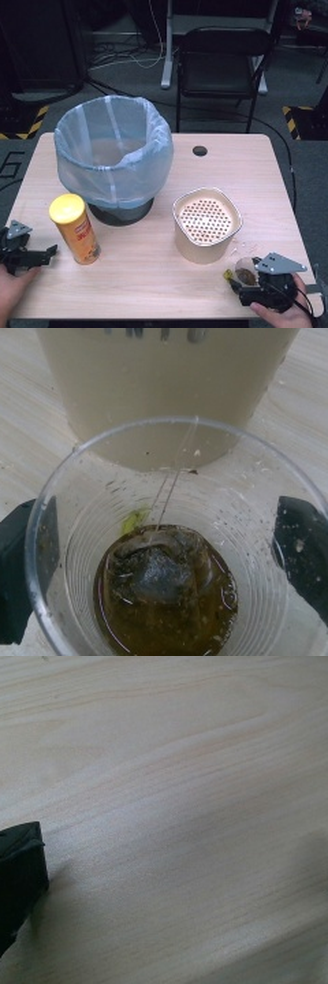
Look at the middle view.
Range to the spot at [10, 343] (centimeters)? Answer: 24.8
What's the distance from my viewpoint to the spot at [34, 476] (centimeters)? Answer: 17.9
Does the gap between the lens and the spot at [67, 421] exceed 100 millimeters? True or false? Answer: True.
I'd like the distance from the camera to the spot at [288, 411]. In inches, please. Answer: 9.0
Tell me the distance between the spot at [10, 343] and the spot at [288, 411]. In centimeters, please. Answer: 23.9
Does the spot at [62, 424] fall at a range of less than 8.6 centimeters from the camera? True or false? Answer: False.
